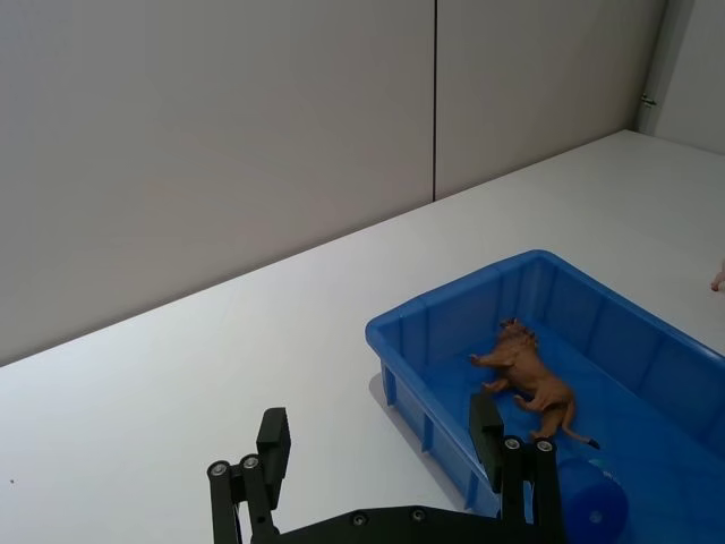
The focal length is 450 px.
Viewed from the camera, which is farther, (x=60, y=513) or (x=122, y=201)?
(x=122, y=201)

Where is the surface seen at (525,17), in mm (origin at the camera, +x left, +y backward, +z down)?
(-201, -554, -311)

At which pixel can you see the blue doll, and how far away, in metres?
(595, 510), 0.240 metres

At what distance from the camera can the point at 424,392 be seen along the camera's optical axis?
0.27m

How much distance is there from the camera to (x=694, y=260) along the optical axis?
1.536 ft

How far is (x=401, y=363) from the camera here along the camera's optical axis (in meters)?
0.29

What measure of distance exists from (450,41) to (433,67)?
34mm

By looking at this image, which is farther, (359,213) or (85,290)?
(359,213)

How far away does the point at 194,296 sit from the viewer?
18.57 inches

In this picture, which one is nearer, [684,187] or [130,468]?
[130,468]

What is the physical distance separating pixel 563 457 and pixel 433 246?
276mm

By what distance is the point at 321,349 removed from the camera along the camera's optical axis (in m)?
0.40

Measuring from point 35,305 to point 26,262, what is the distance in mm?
45

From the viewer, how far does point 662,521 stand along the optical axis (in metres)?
0.26

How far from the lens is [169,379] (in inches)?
15.13

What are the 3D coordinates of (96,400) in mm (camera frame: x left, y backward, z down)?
(223, -369, 112)

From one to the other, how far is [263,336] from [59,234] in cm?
20.0

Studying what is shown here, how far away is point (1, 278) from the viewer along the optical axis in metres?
0.38
